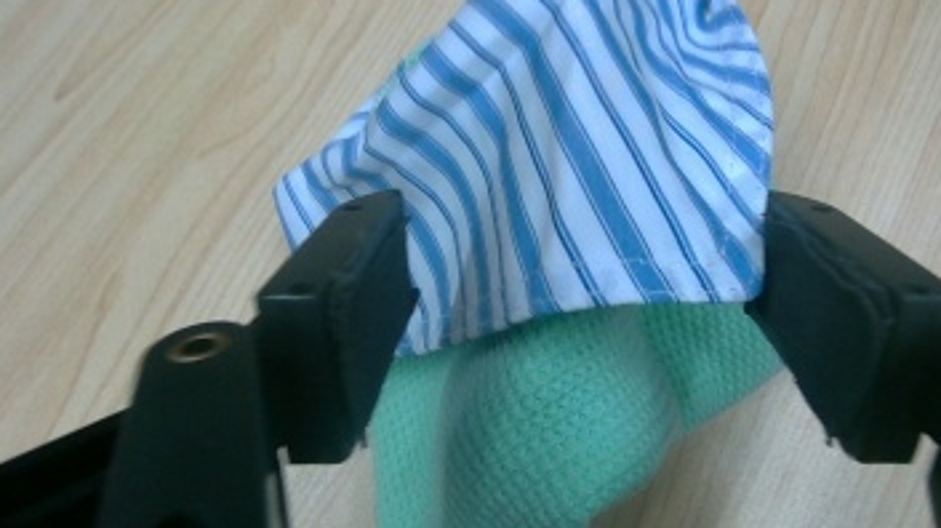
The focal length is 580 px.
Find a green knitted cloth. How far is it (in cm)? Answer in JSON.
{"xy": [531, 420], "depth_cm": 9.2}
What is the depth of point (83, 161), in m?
0.189
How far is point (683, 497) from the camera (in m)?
0.141
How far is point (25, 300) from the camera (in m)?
0.175
